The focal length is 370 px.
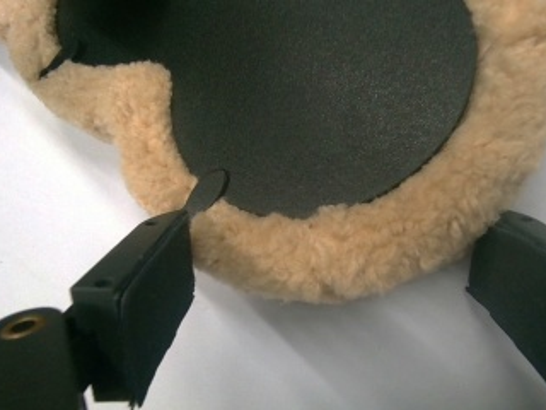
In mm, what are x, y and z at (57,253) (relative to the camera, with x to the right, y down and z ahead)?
(-84, 19, 149)

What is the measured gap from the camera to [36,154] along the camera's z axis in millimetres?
170

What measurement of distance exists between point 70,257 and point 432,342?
131 mm

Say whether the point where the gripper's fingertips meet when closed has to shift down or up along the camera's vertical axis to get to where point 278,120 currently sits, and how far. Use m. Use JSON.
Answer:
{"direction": "up", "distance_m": 0.029}

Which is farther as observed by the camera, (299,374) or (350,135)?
(299,374)

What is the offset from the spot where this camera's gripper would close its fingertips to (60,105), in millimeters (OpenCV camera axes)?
(-90, -43, 21)

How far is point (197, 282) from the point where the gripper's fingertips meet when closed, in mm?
47

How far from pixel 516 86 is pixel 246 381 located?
10.6cm

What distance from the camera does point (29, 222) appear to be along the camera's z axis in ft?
0.523

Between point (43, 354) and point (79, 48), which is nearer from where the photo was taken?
point (43, 354)

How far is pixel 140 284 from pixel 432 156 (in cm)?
6.9

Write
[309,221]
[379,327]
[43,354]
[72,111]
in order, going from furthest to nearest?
1. [72,111]
2. [379,327]
3. [309,221]
4. [43,354]

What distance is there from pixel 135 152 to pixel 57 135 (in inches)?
3.43

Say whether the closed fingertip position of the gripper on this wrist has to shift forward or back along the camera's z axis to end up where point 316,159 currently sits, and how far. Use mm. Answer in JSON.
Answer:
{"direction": "back", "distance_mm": 27}

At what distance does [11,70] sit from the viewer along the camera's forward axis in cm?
19.4

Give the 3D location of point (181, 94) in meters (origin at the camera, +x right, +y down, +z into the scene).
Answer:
(-0.025, -0.030, 0.103)

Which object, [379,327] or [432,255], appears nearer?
[432,255]

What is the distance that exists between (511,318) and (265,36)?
0.087m

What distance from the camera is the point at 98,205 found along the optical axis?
0.490 feet

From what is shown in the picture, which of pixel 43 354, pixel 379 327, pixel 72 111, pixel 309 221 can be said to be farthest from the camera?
pixel 72 111

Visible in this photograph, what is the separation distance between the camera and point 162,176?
0.319ft

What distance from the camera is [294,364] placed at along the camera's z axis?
107mm

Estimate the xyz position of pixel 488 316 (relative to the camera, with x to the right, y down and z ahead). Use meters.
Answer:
(0.057, 0.030, 0.094)

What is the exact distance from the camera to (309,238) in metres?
0.086

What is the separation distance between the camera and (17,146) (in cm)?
17.6

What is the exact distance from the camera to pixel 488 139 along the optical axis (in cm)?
8.0

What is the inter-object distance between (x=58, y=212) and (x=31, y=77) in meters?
0.052
